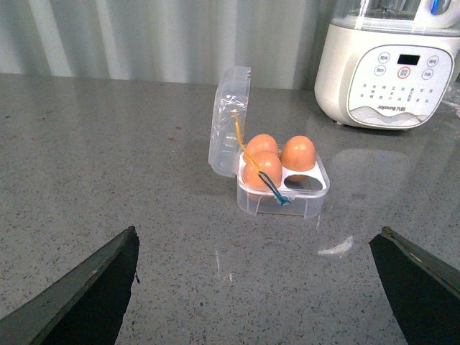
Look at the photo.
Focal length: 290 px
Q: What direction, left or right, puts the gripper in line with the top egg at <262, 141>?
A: right
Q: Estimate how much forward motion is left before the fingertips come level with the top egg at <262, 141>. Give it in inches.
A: 9.2
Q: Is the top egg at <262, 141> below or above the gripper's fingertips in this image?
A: above
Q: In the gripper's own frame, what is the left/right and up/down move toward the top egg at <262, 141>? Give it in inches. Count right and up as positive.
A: [1.2, -2.5]
